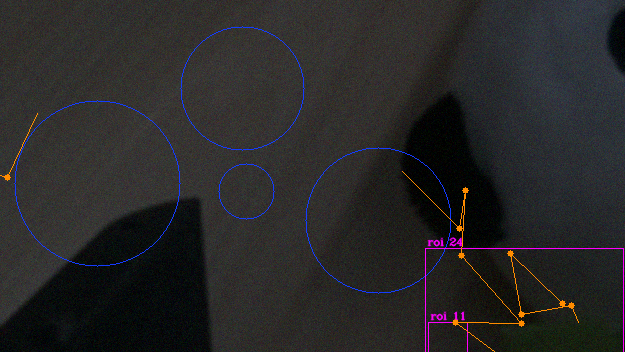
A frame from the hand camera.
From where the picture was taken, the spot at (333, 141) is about 250 millimetres away.
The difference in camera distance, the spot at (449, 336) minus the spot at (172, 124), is -39 millimetres.
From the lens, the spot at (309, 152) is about 247 millimetres away.
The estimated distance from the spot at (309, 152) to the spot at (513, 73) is 97 millimetres.
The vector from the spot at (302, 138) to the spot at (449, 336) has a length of 82 millimetres.
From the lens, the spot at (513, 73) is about 163 millimetres away.
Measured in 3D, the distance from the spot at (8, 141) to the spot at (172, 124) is 51 millimetres.
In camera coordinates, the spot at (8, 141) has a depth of 250 millimetres.
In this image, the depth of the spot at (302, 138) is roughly 250 millimetres.
